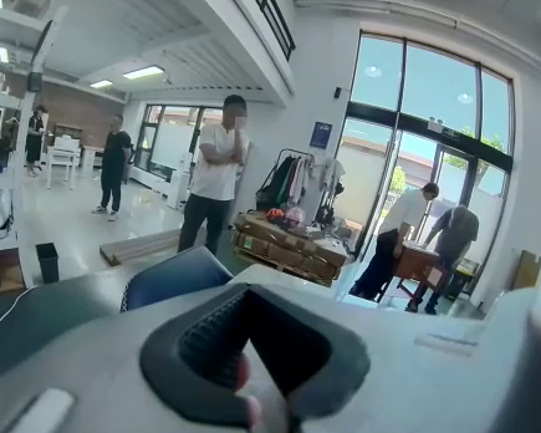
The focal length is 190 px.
Looking through the camera, the blue chair near <175, 274> is about 0.40 m away.
The actual distance between the surface at <365, 139> and the blue chair near <175, 274> is close to 3.44 m.
Of the surface at <312, 260> and the surface at <290, 189>, the shallower in depth is the surface at <312, 260>.
The segment joining the surface at <290, 189> and the surface at <195, 135> has a length of 2.83 m.
The surface at <325, 190> appears at a camera distance of 2.76 m.
The actual distance between the surface at <325, 190> and the surface at <340, 261> is close to 1.18 m.
Depth comparison of the surface at <340, 261> and the surface at <272, 197>: the farther is the surface at <272, 197>.
